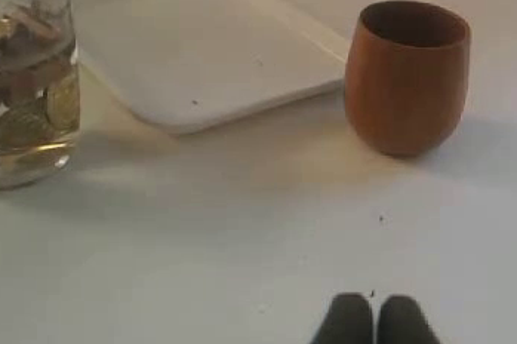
Could a parallel gripper set to 4 inches close around the wooden cup at (405, 76)?
Yes.

What depth does the camera see the wooden cup at (405, 76) at?
Approximately 15.8 inches.

